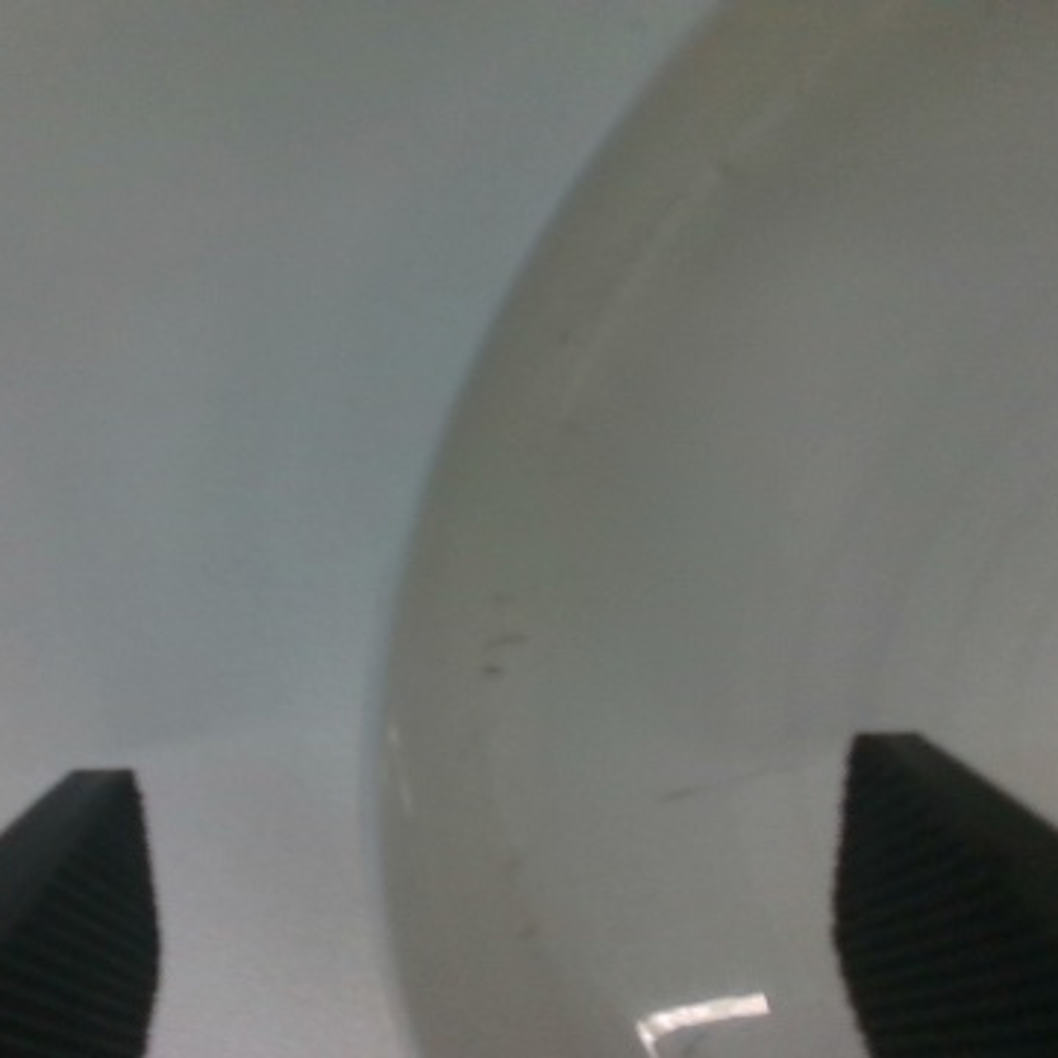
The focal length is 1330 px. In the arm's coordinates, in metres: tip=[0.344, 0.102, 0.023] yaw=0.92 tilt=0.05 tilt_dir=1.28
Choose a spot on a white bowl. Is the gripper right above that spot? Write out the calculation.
White bowl: at (909, 465)
Where the gripper would land: (466, 789)
Offset right in the picture ≈ 0.042 m
Offset up in the picture ≈ 0.033 m
Picture right, in the arm's axes = (cos(yaw), sin(yaw)) = (cos(0.92), sin(0.92)) = (0.606, 0.796)
Picture up, in the arm's axes = (-sin(yaw), cos(yaw)) = (-0.796, 0.606)
Move = offset right * picture right + offset up * picture up = 0.042 * (0.606, 0.796) + 0.033 * (-0.796, 0.606) = (-0.001, 0.053) m
New position = tip + move = (0.344, 0.102) + (-0.001, 0.053) = (0.343, 0.155) m
Distance to move = sqrt((-0.001)^2 + 0.053^2) = 0.053 m
Lined up (within 0.02 m)? 0.053 >= 0.02, so no
